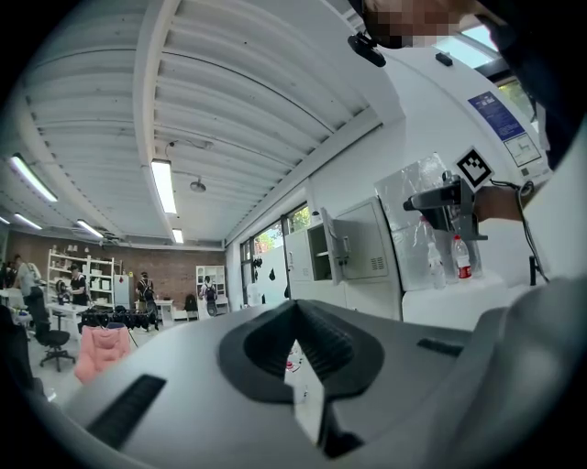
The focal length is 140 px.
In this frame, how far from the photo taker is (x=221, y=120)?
39.44 inches

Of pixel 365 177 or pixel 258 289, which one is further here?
pixel 258 289

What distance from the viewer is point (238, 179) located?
1950 mm

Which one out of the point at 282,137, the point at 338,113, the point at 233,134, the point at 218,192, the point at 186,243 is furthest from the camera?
the point at 186,243

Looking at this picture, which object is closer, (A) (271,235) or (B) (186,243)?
(A) (271,235)

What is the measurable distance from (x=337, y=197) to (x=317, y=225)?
1.951ft

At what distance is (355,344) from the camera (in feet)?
0.171

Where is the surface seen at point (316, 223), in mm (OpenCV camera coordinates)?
(179, -85, 1056)

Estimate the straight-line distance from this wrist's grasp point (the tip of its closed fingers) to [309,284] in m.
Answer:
1.020

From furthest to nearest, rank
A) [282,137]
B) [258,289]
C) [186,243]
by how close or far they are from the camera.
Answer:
[186,243] > [258,289] > [282,137]

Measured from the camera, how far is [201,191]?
1428mm

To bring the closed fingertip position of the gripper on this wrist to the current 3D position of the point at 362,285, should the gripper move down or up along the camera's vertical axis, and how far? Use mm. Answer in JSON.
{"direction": "down", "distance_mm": 240}

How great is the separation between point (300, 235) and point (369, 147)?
1118 millimetres

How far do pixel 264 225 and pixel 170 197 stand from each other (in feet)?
6.637

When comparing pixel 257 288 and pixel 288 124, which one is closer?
pixel 288 124

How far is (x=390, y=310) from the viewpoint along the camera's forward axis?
0.581 m

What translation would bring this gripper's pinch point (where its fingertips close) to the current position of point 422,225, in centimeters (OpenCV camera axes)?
(66.3, -10.1, 45.7)

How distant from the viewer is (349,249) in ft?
2.692

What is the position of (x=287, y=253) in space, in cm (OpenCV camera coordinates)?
(-6.0, 17.8, 132.1)

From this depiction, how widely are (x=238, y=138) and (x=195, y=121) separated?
1.590 feet

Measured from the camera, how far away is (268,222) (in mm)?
2965

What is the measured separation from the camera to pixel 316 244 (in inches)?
44.63

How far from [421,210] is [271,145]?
66.19 inches

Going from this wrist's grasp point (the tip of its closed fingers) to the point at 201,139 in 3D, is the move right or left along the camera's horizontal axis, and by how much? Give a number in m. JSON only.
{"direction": "left", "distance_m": 0.997}

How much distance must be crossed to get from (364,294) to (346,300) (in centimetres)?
13.8

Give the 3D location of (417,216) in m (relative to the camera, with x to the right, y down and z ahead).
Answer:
(0.659, -0.098, 0.587)

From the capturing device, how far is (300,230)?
3.927 ft
